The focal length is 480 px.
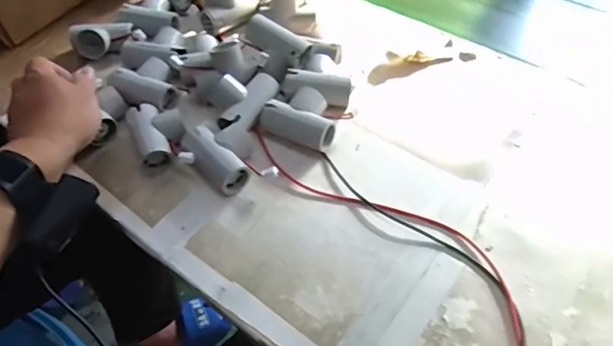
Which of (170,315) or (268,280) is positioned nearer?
(268,280)

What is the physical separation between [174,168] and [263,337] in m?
0.20

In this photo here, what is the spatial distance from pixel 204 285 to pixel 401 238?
0.584 ft

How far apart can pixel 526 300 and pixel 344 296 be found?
14.8 cm

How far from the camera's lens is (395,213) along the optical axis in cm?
45.1

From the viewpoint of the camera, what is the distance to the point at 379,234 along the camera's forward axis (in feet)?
1.43

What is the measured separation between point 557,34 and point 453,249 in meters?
0.42

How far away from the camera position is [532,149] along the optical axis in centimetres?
49.4

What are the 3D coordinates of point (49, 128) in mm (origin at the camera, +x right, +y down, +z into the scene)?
(-232, -40, 430)

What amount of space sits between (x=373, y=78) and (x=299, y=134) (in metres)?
0.13

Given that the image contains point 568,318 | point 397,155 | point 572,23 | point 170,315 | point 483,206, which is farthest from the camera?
point 170,315

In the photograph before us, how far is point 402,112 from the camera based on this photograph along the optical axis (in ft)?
1.76

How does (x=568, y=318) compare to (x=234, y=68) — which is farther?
(x=234, y=68)

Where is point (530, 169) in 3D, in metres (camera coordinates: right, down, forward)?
(0.223, -0.003, 0.475)

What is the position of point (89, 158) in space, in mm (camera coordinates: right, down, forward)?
(-231, -15, 507)

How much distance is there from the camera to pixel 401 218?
0.45m

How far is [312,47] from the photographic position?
55.2 centimetres

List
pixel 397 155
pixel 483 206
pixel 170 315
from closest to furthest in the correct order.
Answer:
pixel 483 206, pixel 397 155, pixel 170 315

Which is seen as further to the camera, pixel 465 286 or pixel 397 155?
pixel 397 155

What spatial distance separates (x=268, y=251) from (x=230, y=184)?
0.08 m

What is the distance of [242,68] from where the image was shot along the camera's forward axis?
0.54 meters

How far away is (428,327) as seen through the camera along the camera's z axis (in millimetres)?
375

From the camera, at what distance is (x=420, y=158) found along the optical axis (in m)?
0.49
